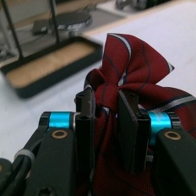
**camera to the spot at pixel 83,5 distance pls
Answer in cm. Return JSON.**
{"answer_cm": 280.4}

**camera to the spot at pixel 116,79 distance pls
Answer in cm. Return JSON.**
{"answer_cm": 12.3}

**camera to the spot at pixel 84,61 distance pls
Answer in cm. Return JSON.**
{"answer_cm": 36.2}

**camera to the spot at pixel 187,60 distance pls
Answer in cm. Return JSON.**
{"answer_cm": 37.6}

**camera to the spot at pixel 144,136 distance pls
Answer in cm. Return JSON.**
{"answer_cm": 7.8}

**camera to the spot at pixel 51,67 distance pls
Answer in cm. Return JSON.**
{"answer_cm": 37.2}

